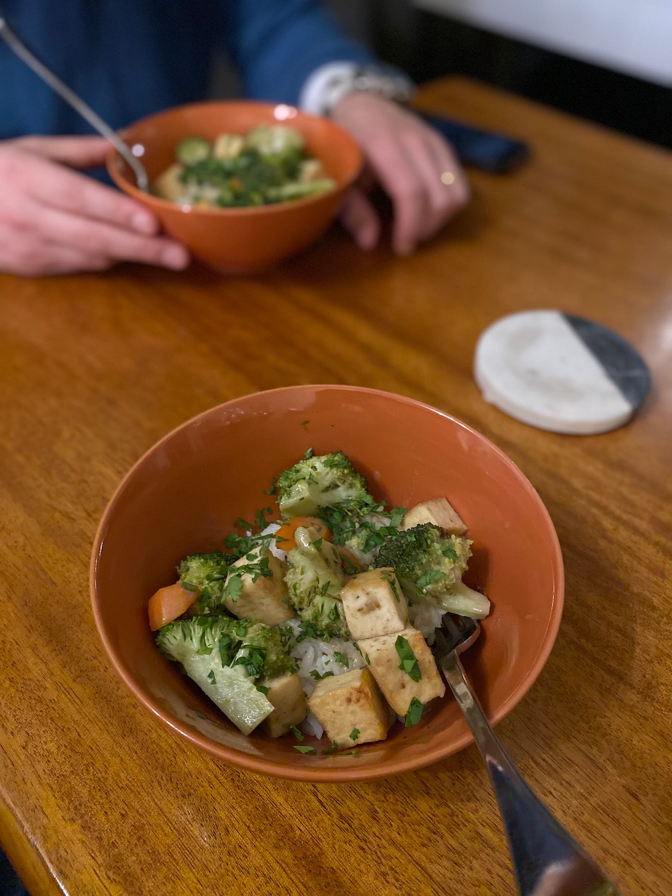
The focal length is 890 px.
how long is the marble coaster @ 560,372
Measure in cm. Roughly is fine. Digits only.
10

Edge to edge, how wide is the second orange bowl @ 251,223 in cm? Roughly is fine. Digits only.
14

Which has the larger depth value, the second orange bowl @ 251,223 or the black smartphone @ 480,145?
black smartphone

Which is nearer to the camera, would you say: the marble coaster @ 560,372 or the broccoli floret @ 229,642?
broccoli floret

